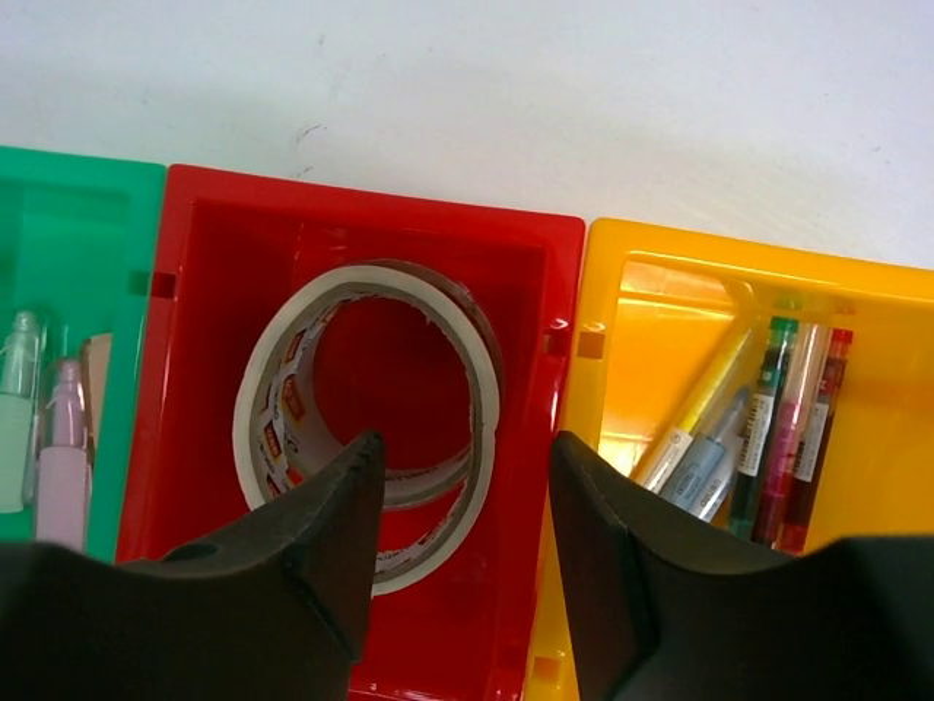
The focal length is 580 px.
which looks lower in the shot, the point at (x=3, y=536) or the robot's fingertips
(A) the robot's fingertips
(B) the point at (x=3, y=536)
(B) the point at (x=3, y=536)
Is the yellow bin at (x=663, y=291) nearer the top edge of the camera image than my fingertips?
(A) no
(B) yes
(B) yes
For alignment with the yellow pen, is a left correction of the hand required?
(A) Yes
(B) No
(B) No
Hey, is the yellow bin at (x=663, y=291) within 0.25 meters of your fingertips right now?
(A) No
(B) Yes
(B) Yes
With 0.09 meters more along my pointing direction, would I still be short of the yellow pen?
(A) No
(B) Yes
(A) No
